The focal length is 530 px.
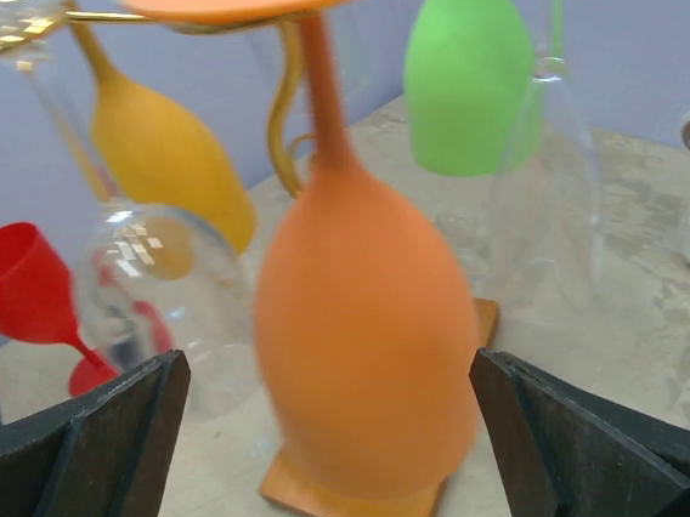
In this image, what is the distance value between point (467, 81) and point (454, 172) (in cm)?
5.6

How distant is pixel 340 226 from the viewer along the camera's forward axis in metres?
0.145

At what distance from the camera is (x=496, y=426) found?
0.135 meters

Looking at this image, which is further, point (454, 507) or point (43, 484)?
point (454, 507)

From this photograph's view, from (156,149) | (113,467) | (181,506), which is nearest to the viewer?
(113,467)

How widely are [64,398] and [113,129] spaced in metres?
0.367

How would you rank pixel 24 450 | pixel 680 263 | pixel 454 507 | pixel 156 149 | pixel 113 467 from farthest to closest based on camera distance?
pixel 680 263, pixel 454 507, pixel 156 149, pixel 113 467, pixel 24 450

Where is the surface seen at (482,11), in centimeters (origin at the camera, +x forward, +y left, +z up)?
(27.9, -7.3, 13.2)

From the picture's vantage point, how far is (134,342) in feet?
0.702

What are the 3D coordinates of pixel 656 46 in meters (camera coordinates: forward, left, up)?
(0.526, -0.313, 0.213)

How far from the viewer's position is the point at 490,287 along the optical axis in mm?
482

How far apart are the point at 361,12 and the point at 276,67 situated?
0.511 feet

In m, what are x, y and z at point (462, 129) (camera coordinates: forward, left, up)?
(0.303, -0.067, 0.074)

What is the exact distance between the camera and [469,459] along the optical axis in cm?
37.4

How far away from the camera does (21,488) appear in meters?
0.071

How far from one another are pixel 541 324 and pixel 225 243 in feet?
1.007

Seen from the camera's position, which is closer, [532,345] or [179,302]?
[179,302]

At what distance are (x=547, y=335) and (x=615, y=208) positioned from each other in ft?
0.578

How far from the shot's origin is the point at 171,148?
0.891ft

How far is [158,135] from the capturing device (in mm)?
266

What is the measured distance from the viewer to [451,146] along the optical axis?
0.312 meters

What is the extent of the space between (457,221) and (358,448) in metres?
0.418

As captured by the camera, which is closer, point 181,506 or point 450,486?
point 450,486
